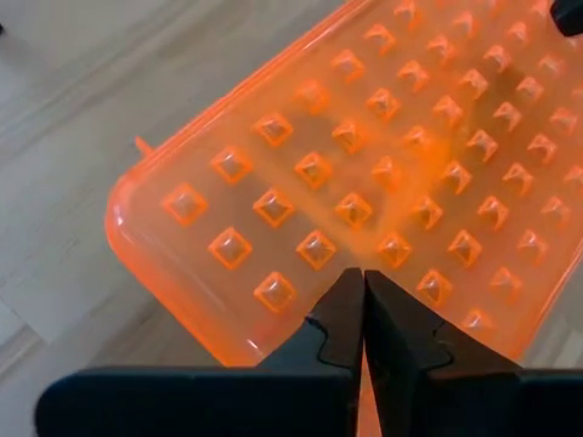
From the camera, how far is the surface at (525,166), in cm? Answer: 13.0
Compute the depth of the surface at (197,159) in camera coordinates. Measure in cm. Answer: 11.4
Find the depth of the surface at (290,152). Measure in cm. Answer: 11.9
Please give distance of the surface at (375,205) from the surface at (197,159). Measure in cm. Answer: 5.4
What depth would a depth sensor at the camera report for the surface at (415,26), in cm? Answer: 13.4
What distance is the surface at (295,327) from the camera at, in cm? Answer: 11.0
